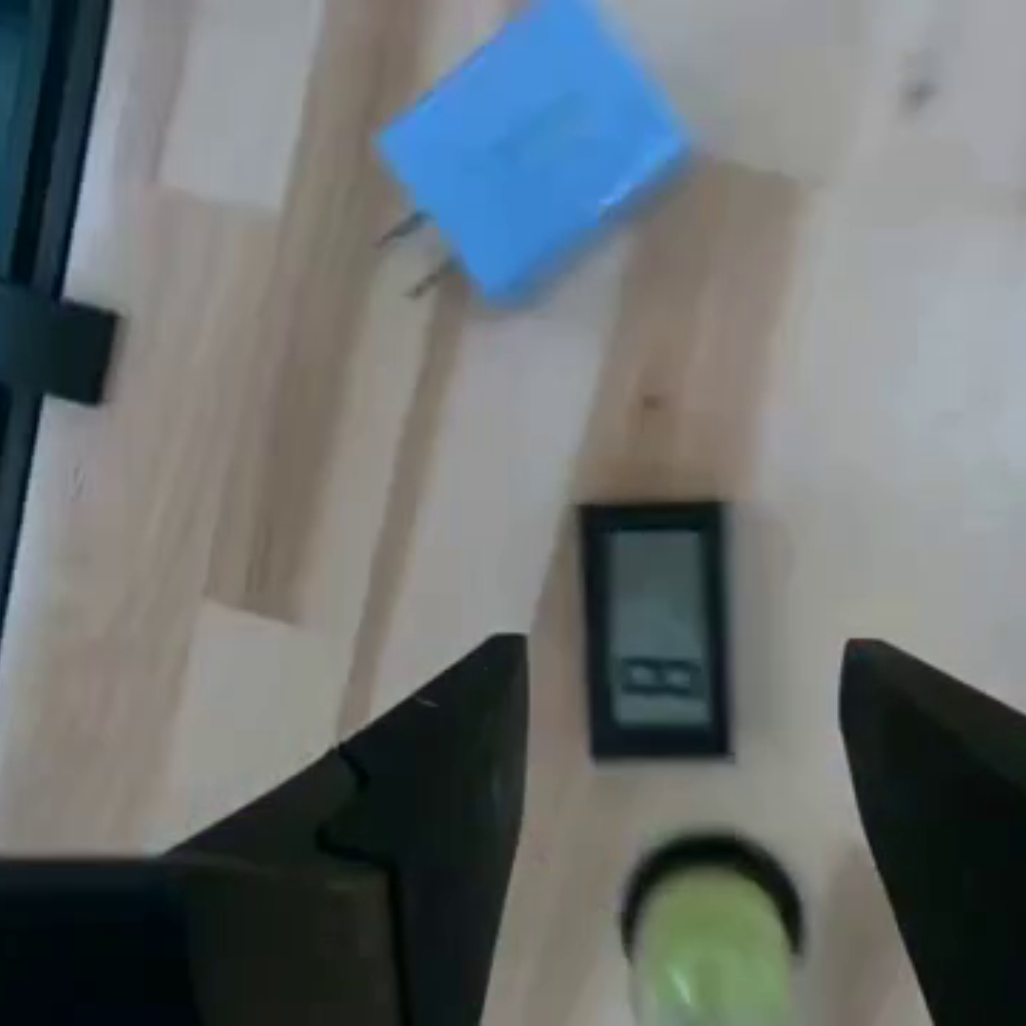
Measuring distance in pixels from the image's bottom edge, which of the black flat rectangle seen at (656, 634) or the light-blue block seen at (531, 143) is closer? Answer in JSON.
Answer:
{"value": "the black flat rectangle"}
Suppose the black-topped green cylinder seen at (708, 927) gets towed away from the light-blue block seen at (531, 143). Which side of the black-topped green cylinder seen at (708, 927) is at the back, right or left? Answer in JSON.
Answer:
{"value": "left"}
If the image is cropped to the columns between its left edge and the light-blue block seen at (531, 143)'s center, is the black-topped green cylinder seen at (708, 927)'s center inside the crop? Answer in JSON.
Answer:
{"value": "no"}
